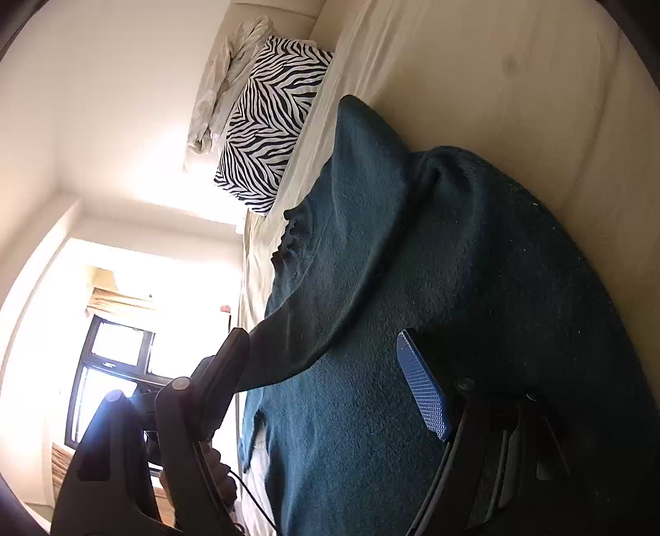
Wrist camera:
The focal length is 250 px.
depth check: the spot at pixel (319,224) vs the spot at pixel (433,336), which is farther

Between the spot at pixel (319,224) and the spot at pixel (433,336), the greater distance from the camera belongs to the spot at pixel (319,224).

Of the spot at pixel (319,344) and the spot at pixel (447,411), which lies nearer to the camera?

Comparing the spot at pixel (319,344) with the spot at pixel (447,411), the nearer to the camera is the spot at pixel (447,411).

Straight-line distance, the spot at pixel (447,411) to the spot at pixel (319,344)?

Going straight from the spot at pixel (447,411) to the spot at pixel (319,344) covers 6.9 inches.

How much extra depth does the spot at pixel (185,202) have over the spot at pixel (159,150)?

Measured from the camera, the spot at pixel (185,202) sits behind the spot at pixel (159,150) by 19.6 inches.

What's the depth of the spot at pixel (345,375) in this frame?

In this image, the depth of the spot at pixel (345,375) is roughly 7.8 inches.

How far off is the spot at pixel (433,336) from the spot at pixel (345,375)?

The spot at pixel (345,375) and the spot at pixel (433,336) sit about 4.0 inches from each other.

